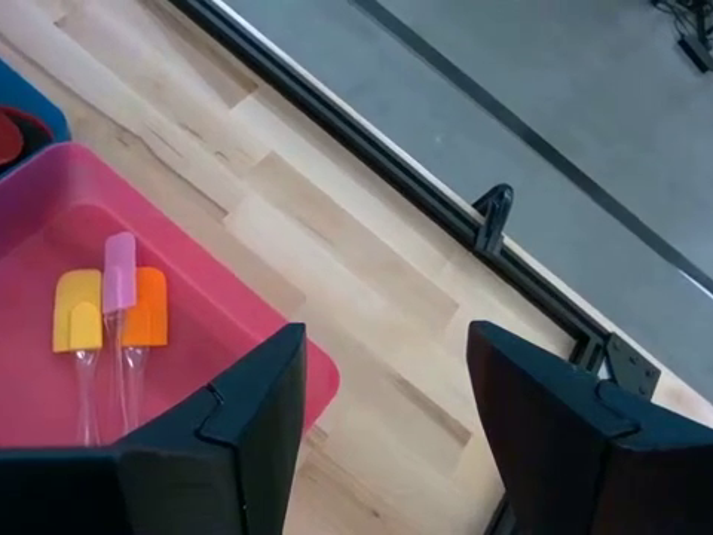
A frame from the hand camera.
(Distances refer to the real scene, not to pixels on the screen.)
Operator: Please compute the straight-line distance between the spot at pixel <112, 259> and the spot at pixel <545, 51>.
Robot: around 202.0 cm
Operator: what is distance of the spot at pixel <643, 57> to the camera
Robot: around 209.2 cm
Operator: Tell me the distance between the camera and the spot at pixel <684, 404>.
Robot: around 47.3 cm
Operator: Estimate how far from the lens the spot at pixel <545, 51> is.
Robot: around 192.5 cm
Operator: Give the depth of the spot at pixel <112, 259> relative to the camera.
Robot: around 35.7 cm
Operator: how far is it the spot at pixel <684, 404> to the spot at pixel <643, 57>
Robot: around 214.4 cm
